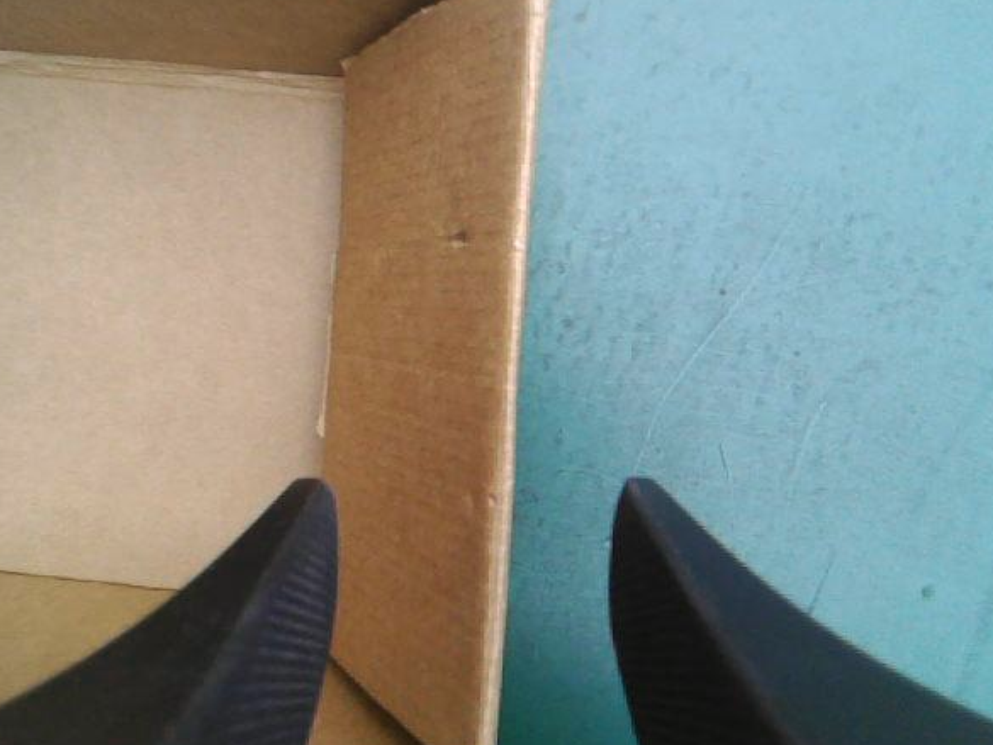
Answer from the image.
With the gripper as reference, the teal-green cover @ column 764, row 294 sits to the right.
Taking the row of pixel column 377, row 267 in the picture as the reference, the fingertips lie below it.
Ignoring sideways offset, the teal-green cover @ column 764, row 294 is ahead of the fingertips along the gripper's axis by 16 centimetres.
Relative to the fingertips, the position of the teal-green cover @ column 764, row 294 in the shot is higher.
